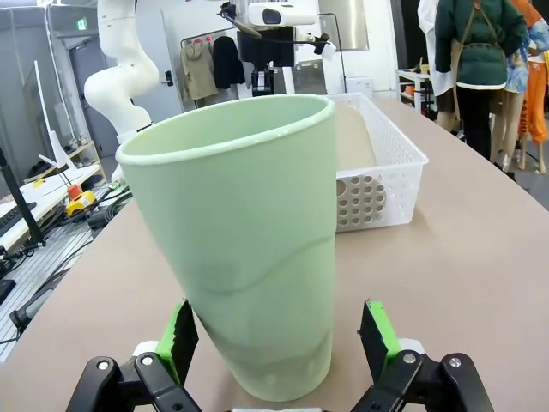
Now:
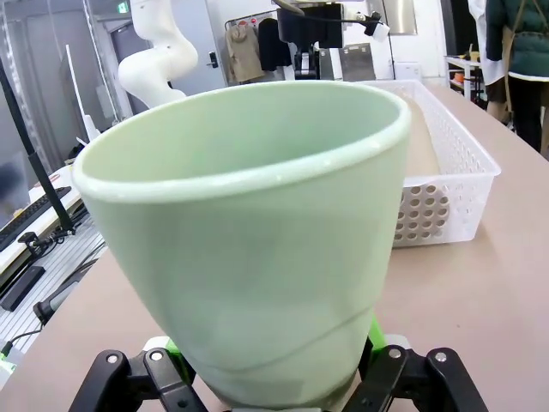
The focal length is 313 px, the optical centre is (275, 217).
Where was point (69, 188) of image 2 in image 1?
[35, 203]
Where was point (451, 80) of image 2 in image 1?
[402, 92]
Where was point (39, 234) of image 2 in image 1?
[8, 248]
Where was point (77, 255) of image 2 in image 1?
[47, 267]
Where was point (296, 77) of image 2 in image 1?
[253, 94]
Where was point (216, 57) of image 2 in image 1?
[171, 76]
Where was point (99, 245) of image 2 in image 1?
[69, 257]
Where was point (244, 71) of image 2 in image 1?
[199, 89]
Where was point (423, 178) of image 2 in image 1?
[360, 170]
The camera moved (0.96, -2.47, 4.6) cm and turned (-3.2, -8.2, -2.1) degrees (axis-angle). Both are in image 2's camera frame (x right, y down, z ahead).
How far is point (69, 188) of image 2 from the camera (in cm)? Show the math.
In image 1: (35, 203)
Lens distortion: too large to triangulate
Depth by eye ~ 90.7 cm
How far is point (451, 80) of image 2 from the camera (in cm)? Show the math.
In image 1: (402, 92)
Lens distortion: too large to triangulate
Depth by eye ~ 255.8 cm
